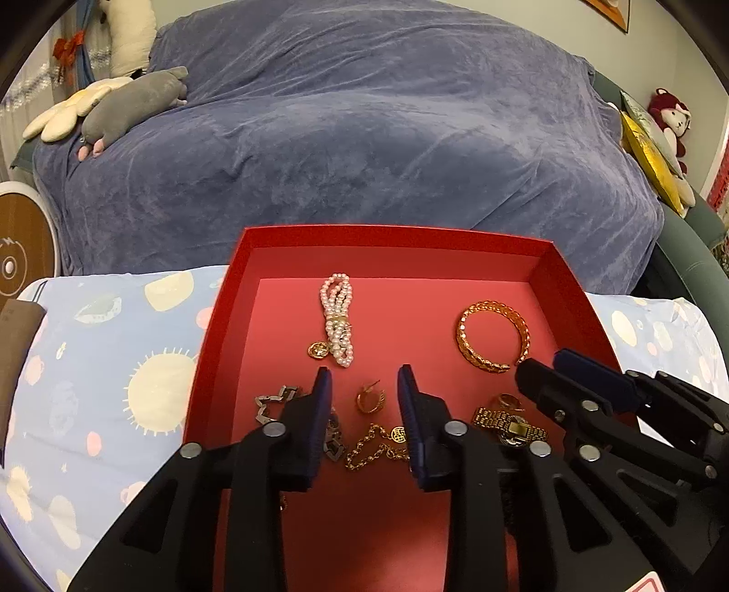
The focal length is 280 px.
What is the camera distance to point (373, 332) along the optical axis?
7.38 inches

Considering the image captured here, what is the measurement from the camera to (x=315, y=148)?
1.658 feet

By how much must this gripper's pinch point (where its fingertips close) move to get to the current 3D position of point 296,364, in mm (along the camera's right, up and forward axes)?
(-43, -1, 38)

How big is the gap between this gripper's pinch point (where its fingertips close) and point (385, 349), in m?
0.052

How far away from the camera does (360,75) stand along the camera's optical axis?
65.6cm

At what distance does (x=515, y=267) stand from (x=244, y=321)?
21.3 cm

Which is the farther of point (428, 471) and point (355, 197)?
point (355, 197)

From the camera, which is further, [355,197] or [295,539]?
[355,197]

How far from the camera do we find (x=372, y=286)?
0.210 metres

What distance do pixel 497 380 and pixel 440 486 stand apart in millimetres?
125

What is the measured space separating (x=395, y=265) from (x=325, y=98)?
0.656 meters

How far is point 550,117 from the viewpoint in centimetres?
68.0

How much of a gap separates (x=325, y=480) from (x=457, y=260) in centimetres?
17.4

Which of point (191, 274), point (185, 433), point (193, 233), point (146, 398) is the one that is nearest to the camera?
point (185, 433)

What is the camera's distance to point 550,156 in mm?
545

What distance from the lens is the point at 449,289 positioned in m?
0.213

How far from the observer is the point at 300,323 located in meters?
0.187

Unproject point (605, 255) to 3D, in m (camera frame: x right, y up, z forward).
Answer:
(0.743, 0.156, 0.631)

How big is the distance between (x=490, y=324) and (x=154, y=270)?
84.9 cm

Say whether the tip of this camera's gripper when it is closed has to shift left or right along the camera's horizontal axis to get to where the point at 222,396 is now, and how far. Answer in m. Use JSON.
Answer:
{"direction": "left", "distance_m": 0.077}

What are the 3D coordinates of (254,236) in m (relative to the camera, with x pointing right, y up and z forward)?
(-0.076, 0.047, 0.177)

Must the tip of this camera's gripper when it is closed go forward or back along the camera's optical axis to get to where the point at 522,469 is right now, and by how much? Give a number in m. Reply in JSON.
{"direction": "back", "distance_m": 0.069}

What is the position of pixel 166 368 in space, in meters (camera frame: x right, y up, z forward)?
(-0.136, -0.043, 0.155)

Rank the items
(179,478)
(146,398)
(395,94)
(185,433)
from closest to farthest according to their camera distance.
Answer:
(179,478) → (185,433) → (146,398) → (395,94)

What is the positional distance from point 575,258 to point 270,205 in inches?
32.13

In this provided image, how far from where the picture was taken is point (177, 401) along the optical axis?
0.142 meters

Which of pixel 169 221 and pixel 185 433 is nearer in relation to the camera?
pixel 185 433
